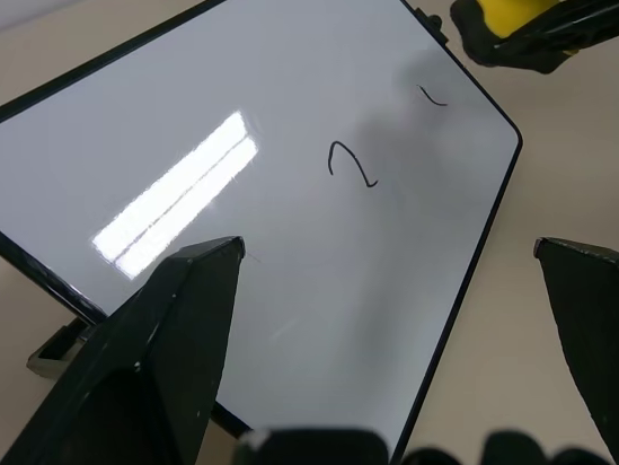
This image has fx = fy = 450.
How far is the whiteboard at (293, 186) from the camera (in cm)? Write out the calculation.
True size ≈ 17.4 cm
Endpoints: (124, 47), (450, 315)
Size in the image = √((450 − 124)² + (315 − 47)²) = 422 px
Depth = focal length × true size / size in the image = 450 × 17.4 / 422 = 18.6 cm
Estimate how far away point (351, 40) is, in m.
0.231
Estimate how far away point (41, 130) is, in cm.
13.9
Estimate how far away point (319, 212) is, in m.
0.187
